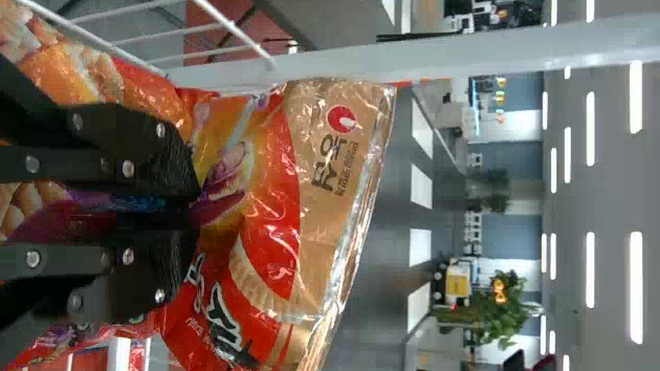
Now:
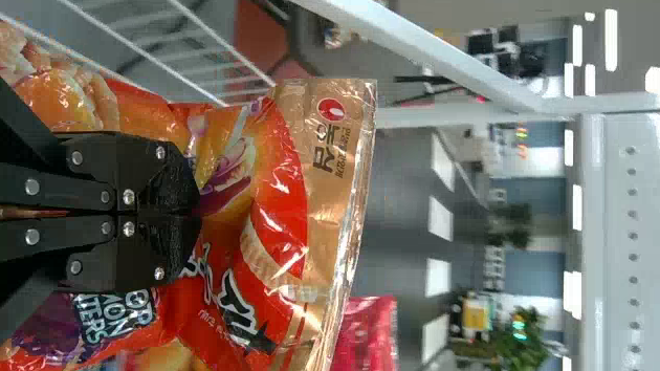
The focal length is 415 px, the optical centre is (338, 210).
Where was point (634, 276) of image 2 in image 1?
out of view
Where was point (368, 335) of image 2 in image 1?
out of view
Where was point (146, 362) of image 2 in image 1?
out of view
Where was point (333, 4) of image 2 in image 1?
out of view
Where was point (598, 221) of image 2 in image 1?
out of view
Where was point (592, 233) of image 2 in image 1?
out of view
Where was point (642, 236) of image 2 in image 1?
out of view
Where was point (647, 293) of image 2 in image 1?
out of view
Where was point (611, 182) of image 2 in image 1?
out of view
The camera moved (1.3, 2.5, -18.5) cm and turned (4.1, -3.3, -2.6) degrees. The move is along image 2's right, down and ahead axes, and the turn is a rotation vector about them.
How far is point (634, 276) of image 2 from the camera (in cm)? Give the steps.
In image 1: out of view, so can't triangulate
Estimated depth ≈ 29.1 cm
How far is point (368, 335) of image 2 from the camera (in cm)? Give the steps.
In image 1: out of view, so can't triangulate
Estimated depth ≈ 34.9 cm
